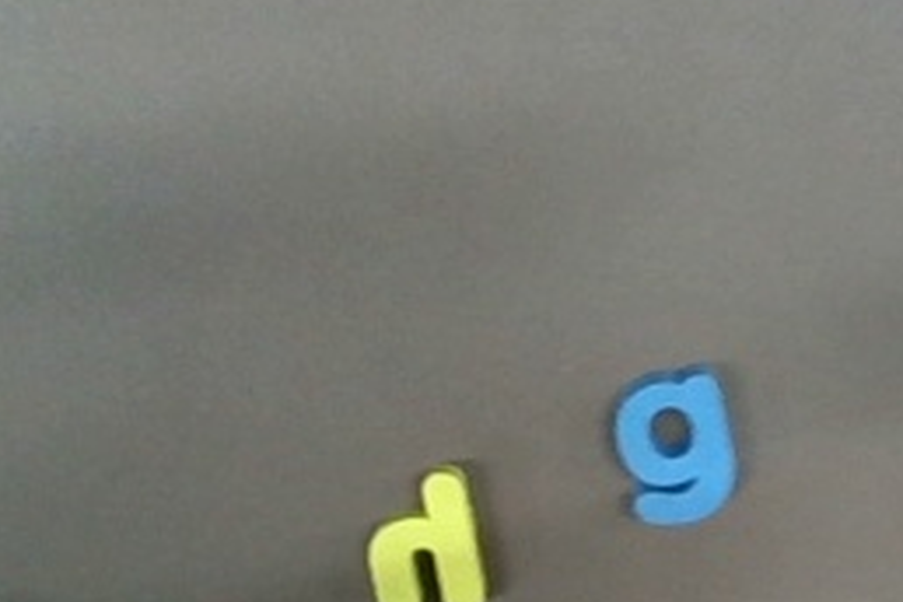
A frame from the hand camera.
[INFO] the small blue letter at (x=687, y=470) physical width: 24mm
